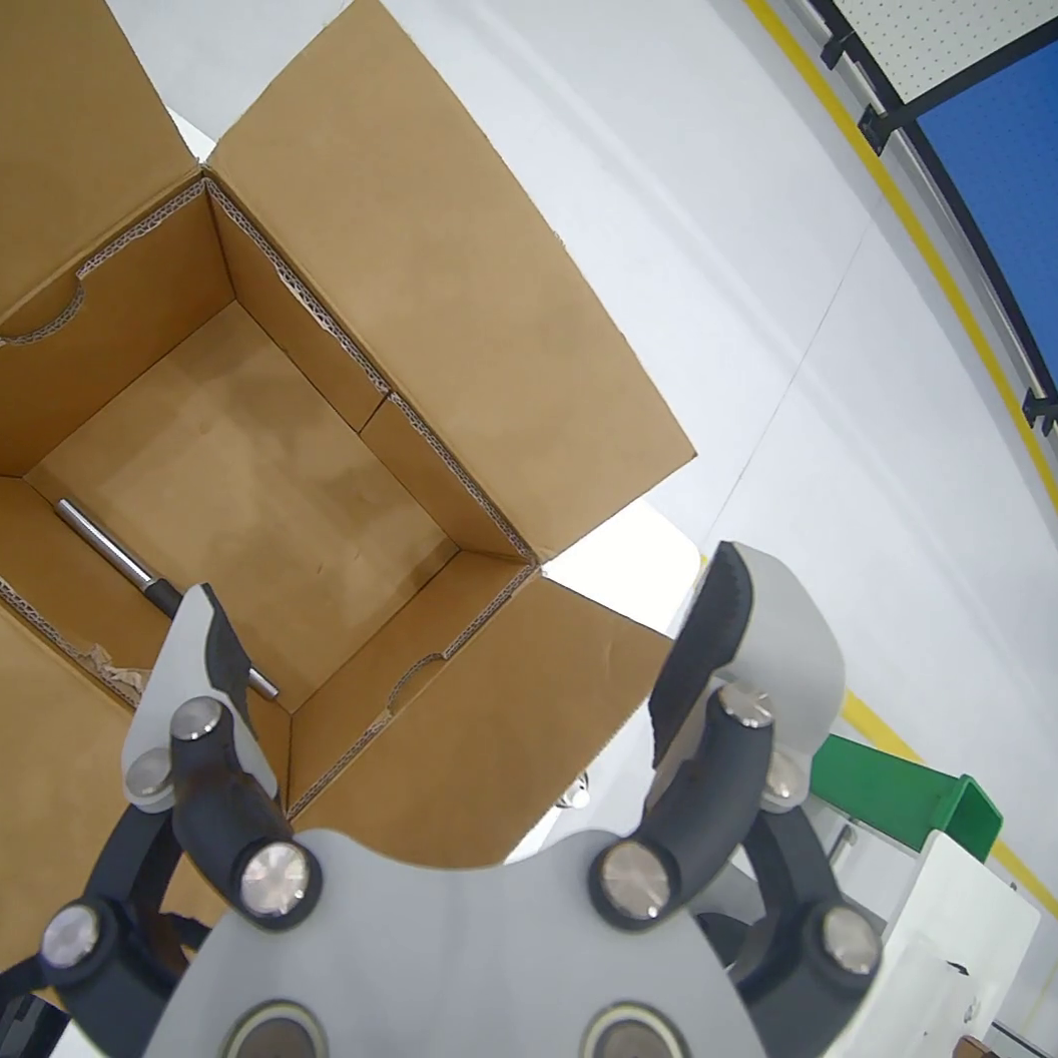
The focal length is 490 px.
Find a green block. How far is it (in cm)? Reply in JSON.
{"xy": [914, 803], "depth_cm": 122.6}
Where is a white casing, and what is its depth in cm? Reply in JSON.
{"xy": [964, 922], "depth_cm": 95.4}
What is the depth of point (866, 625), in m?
1.641
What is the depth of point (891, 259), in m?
1.572
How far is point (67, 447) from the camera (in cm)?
36.5
